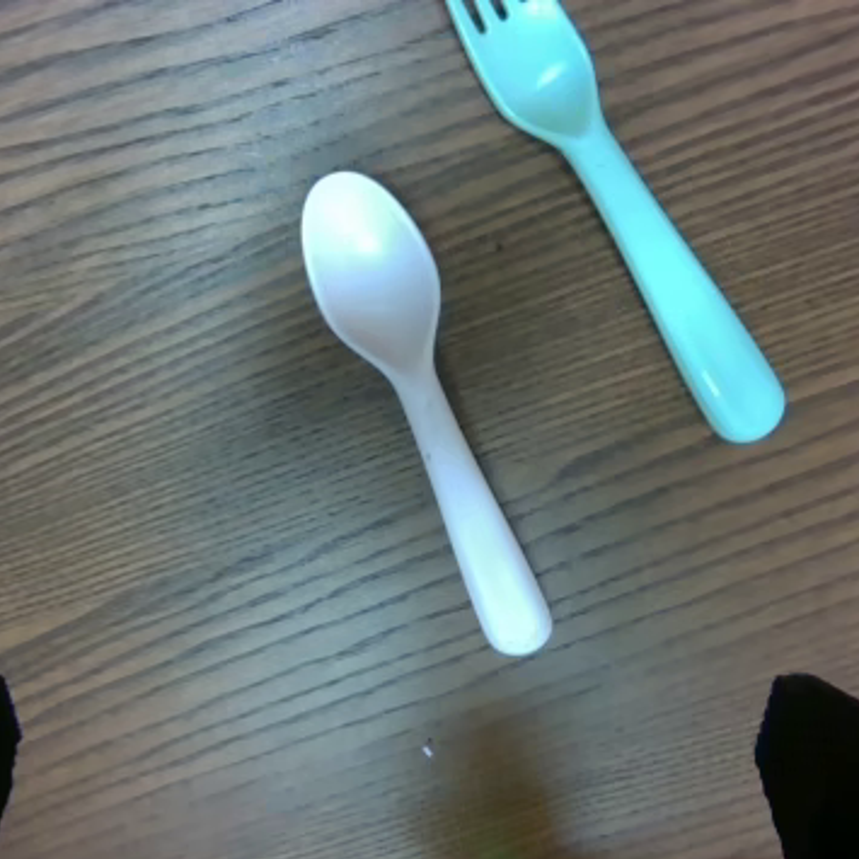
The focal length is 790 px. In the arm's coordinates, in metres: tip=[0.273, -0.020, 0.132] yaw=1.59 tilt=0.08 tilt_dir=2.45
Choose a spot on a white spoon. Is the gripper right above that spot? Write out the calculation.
White spoon: pixel (373, 279)
Spot straight below the gripper: (351, 377)
Error right in the picture ≈ 0.006 m
Error up in the picture ≈ 0.031 m
Picture right, in the arm's axes = (cos(yaw), sin(yaw)) = (cos(1.59), sin(1.59)) = (-0.019, 1.000)
Picture up, in the arm's axes = (-sin(yaw), cos(yaw)) = (-1.000, -0.019)
Move = error right × picture right + error up × picture up = 0.006 × (-0.019, 1.000) + 0.031 × (-1.000, -0.019) = (-0.031, 0.005) m
Target = tip + move = (0.273, -0.020) + (-0.031, 0.005) = (0.242, -0.015) m
Length of the move = √((-0.031)² + 0.005²) = 0.031 m
Lined up (within 0.02 m)? 0.031 ≥ 0.02, so no
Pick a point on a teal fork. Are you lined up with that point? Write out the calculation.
Teal fork: pixel (523, 47)
Spot straight below the gripper: (351, 377)
Error right in the picture ≈ 0.043 m
Error up in the picture ≈ 0.086 m
Picture right, in the arm's axes = (cos(yaw), sin(yaw)) = (cos(1.59), sin(1.59)) = (-0.019, 1.000)
Picture up, in the arm's axes = (-sin(yaw), cos(yaw)) = (-1.000, -0.019)
Move = error right × picture right + error up × picture up = 0.043 × (-0.019, 1.000) + 0.086 × (-1.000, -0.019) = (-0.087, 0.041) m
Target = tip + move = (0.273, -0.020) + (-0.087, 0.041) = (0.186, 0.021) m
Length of the move = √((-0.087)² + 0.041²) = 0.096 m
Lined up (within 0.02 m)? 0.096 ≥ 0.02, so no
